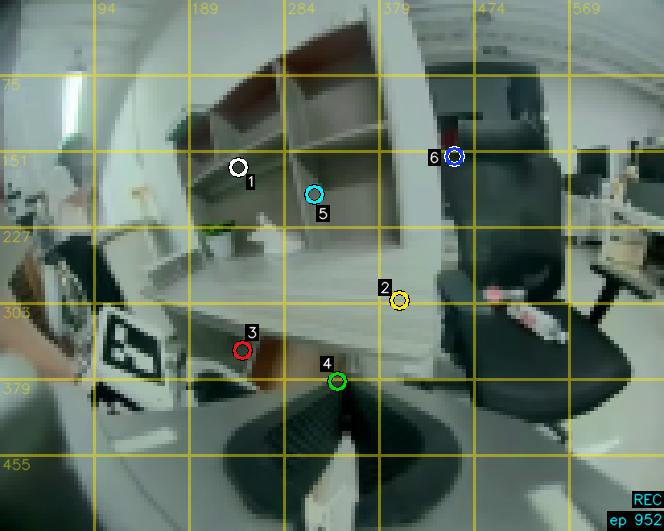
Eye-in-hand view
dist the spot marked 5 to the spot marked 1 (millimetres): 364
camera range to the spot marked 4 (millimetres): 76
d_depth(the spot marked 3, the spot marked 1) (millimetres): 214
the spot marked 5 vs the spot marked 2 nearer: spot marked 2
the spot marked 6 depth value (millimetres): 586
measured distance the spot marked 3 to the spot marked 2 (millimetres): 928
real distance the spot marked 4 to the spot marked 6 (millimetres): 813
